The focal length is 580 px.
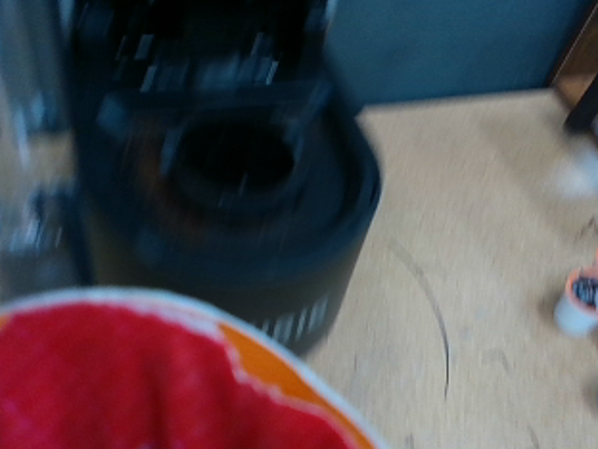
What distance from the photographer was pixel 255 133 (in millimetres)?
254

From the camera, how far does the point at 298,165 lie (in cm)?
23.9

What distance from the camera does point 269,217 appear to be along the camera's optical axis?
8.75 inches

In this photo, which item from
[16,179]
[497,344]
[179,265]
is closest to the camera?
[179,265]

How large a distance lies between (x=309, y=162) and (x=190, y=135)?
0.164 feet

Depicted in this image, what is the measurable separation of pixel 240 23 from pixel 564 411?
414 mm

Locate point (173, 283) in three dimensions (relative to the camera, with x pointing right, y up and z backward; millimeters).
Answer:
(-42, -20, -199)

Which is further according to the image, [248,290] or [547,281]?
[547,281]

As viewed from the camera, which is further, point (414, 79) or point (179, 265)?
point (414, 79)

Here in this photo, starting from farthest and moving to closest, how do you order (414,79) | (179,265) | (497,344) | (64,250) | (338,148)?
(414,79), (497,344), (64,250), (338,148), (179,265)

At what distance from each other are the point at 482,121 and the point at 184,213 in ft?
1.97

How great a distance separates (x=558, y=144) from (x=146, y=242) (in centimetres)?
65.6

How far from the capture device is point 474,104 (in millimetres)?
755

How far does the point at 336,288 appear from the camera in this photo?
0.24 metres

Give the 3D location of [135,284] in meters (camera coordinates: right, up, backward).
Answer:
(-0.058, -0.022, -0.210)

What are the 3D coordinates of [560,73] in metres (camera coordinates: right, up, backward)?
(0.354, 0.204, -0.797)

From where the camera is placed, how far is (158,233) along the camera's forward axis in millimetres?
201

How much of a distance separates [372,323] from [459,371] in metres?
0.08

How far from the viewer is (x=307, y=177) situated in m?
0.24

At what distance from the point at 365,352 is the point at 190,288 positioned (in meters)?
0.32

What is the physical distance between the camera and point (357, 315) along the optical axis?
519 mm

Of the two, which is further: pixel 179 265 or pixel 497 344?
pixel 497 344

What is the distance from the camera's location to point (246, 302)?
0.20 meters
